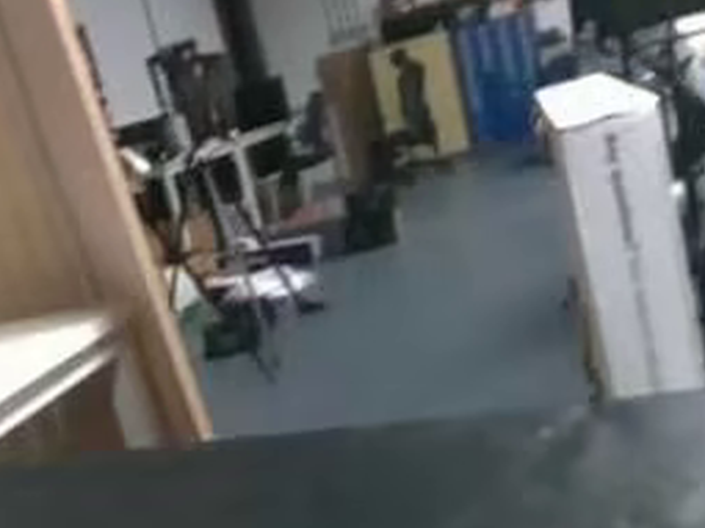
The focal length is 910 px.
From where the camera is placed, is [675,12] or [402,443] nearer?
[402,443]

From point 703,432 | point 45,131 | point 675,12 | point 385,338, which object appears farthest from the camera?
point 385,338

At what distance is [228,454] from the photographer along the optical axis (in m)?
0.621

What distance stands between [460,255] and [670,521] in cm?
421.9

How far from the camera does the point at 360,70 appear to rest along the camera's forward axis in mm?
7342

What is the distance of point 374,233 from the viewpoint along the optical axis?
5598 mm

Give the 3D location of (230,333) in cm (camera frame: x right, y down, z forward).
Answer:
(-54.0, 30.4, 396.0)

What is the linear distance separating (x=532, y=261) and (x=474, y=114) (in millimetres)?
3400

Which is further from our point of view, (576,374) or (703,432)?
(576,374)

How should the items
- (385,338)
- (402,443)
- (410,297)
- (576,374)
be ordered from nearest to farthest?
(402,443) → (576,374) → (385,338) → (410,297)

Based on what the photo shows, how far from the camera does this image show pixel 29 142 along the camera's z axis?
1594 millimetres

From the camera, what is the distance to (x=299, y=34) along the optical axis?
7640 mm

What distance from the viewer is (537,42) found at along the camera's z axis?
23.702 feet

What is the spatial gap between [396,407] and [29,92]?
166.8 cm

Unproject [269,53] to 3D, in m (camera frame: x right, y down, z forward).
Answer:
(-0.707, -1.717, 7.683)

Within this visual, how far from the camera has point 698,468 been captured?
0.459m

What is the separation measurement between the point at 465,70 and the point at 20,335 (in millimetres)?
6297

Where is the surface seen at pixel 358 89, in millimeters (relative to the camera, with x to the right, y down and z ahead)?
(19, -1343, 7320)

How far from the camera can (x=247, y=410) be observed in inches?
126.32

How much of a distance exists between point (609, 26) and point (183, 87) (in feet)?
8.192

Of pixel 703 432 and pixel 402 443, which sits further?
pixel 402 443

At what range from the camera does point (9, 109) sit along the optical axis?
5.183 ft

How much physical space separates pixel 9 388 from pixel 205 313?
138.58 inches
